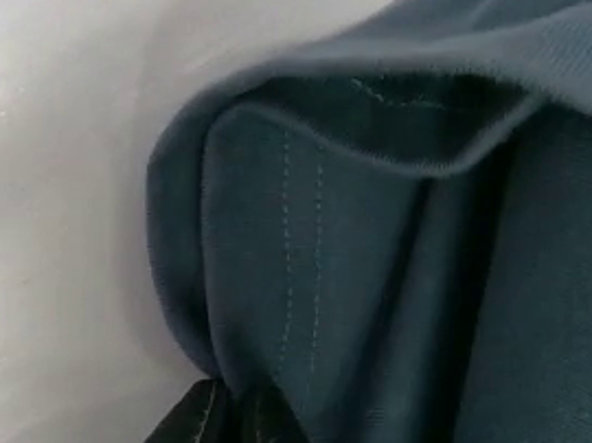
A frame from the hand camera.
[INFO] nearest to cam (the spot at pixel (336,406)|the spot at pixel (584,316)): spot at pixel (584,316)
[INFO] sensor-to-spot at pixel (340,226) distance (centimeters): 13.6
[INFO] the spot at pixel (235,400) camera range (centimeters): 13.2
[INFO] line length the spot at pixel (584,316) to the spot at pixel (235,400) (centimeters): 5.3
